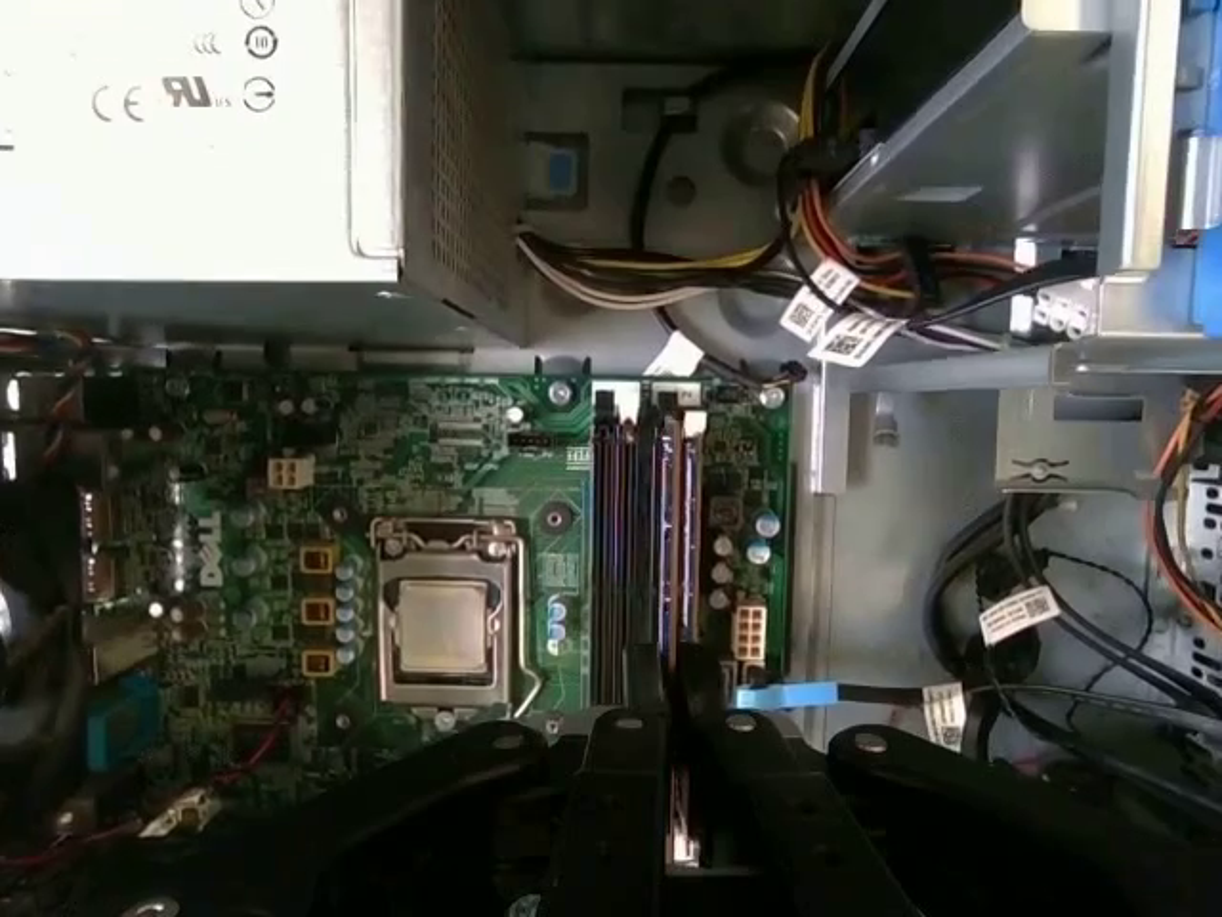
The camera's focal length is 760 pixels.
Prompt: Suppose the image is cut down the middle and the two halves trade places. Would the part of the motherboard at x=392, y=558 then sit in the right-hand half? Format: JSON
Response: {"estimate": "yes"}

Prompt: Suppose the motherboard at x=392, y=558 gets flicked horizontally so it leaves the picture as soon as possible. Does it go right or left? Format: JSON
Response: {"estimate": "left"}

